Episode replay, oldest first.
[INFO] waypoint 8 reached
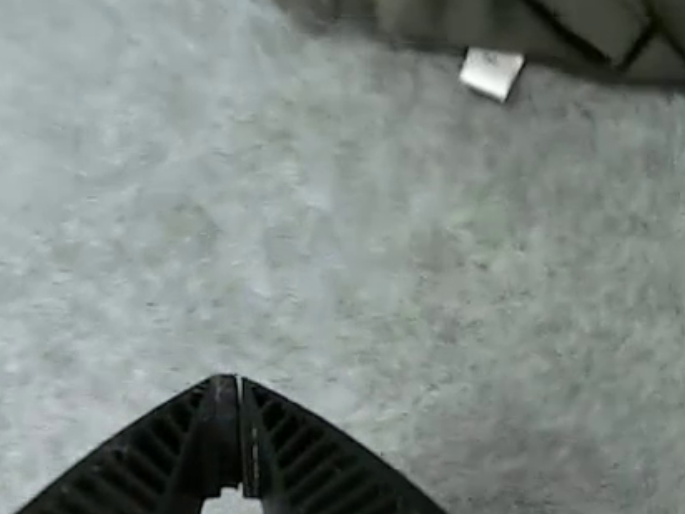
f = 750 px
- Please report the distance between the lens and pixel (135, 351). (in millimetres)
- The estimated depth of pixel (135, 351) from the camera is 228 millimeters.
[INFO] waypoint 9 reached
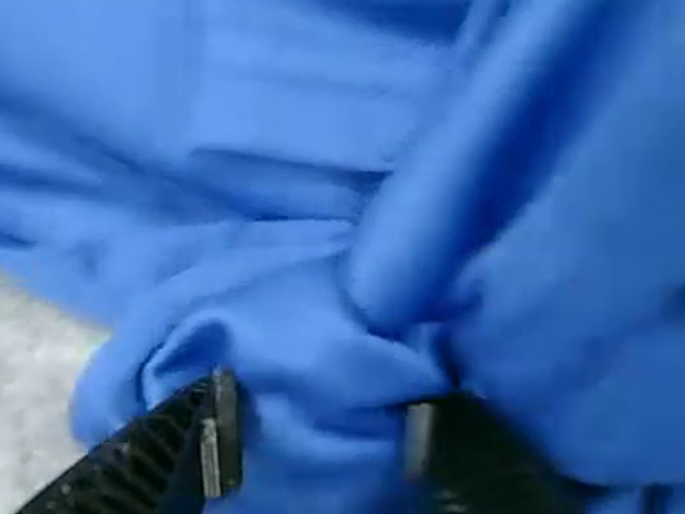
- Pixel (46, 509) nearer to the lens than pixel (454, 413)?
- Yep.
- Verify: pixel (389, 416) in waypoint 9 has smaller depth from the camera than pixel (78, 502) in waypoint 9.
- Nope.
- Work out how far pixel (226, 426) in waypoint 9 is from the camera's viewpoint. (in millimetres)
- The depth of pixel (226, 426) in waypoint 9 is 119 millimeters.
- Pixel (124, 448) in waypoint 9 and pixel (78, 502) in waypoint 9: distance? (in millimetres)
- As the crow flies, pixel (124, 448) in waypoint 9 to pixel (78, 502) in waypoint 9 is 13 millimeters.
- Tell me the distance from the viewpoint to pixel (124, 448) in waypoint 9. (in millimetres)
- Pixel (124, 448) in waypoint 9 lies at roughly 106 millimeters from the camera.
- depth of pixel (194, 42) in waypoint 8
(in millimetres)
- Pixel (194, 42) in waypoint 8 sits 217 millimeters from the camera.
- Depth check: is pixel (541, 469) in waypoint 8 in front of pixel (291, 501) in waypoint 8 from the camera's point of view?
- Nope.
